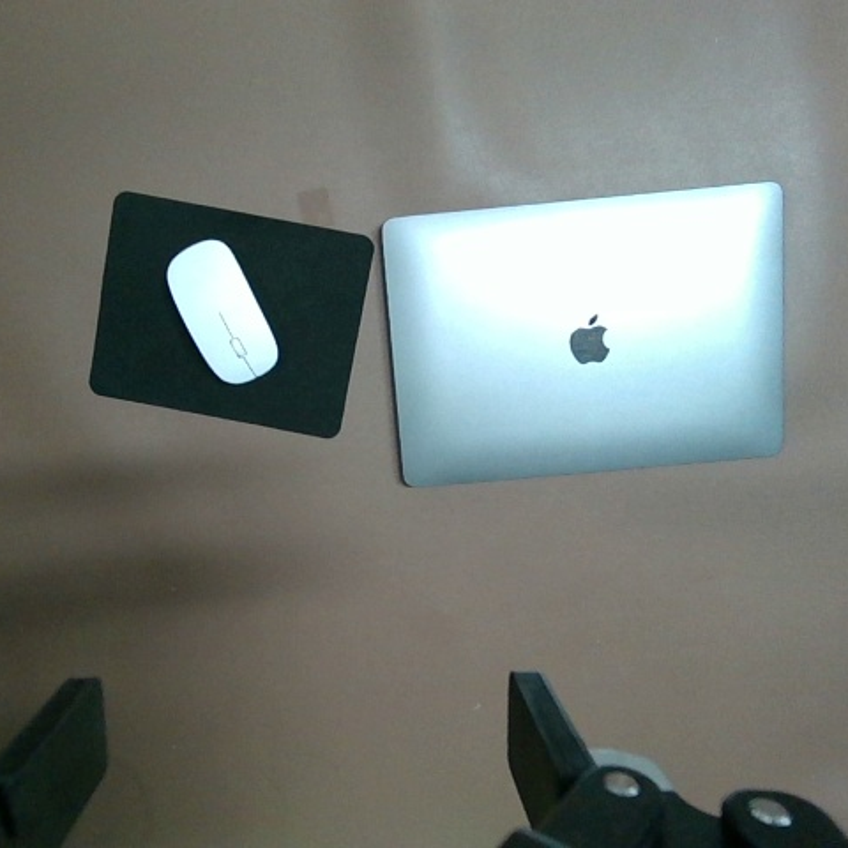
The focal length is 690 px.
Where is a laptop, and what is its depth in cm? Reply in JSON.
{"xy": [578, 336], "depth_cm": 52.8}
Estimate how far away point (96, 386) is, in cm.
55.3
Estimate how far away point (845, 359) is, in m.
0.53
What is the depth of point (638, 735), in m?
0.58
